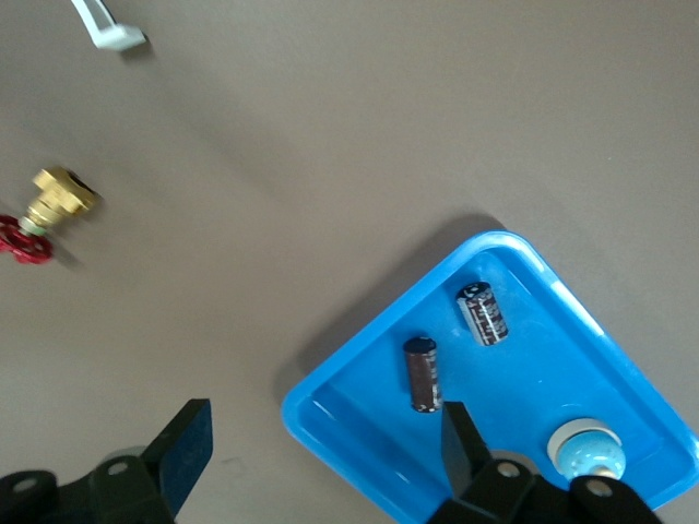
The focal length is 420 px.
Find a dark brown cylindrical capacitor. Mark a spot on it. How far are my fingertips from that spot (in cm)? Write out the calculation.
Where the fingertips would meet: at (326, 426), depth ~ 16.4 cm
Dark brown cylindrical capacitor: at (421, 349), depth ~ 35.8 cm
Ahead = object depth - fingertip depth = 35.8 - 16.4 = 19.4 cm
Right of the fingertips ~ 6.8 cm
Down from the fingertips ~ 0.8 cm
Total distance = sqrt(ahead**2 + right**2 + down**2) = sqrt(19.4**2 + 6.8**2 + 0.8**2) = 20.6 cm
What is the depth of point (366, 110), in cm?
32.4
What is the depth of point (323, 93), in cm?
32.1
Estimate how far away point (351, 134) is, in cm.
33.0
